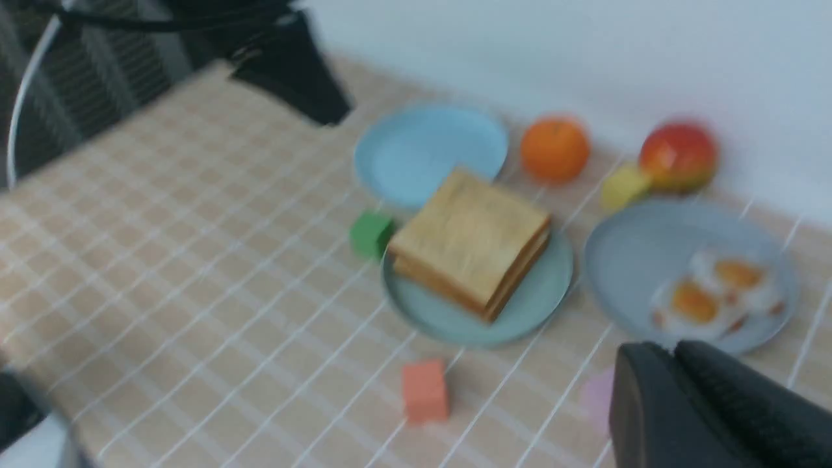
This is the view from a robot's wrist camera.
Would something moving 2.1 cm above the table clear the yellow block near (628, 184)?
No.
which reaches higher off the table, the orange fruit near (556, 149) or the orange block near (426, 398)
The orange fruit.
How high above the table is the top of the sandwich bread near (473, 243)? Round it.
6 cm.
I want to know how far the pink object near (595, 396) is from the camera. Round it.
46 cm.
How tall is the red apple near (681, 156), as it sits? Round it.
8 cm.
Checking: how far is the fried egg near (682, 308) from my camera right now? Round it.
53 cm.
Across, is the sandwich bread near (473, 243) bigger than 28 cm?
No.
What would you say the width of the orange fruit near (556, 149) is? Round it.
7 cm.
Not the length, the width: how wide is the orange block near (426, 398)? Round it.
4 cm.
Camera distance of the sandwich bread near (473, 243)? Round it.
56 cm.
